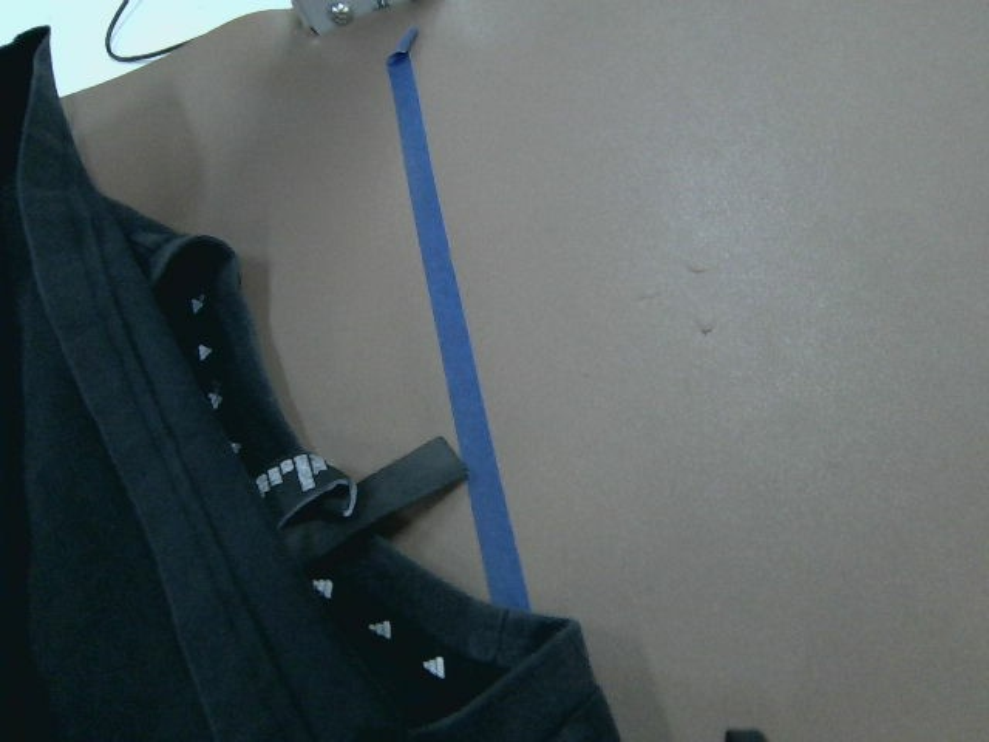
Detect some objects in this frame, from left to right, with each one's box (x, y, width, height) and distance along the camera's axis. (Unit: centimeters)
dark gray garment: [0, 29, 617, 713], 21.1 cm
blue tape strip: [386, 28, 142, 581], 19.3 cm

